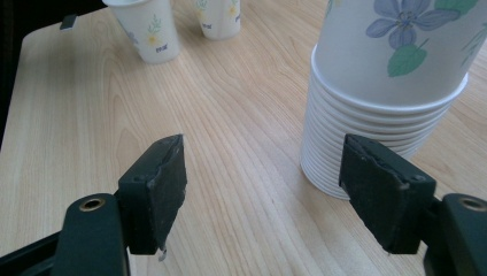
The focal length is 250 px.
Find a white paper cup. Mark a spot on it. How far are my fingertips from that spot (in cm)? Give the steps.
Where the fingertips would meet: at (262, 152), depth ≈ 11.2 cm
White paper cup: at (217, 12), depth ≈ 30.2 cm
Ahead = object depth - fingertip depth = 30.2 - 11.2 = 19.0 cm
Right of the fingertips ≈ -4.0 cm
Down from the fingertips ≈ -15.9 cm
Total distance = sqrt(ahead^2 + right^2 + down^2) = sqrt(19.0^2 + (-4.0)^2 + (-15.9)^2) = 25.1 cm
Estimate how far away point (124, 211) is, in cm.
6.6
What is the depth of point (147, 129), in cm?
25.2
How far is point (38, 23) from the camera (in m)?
0.44
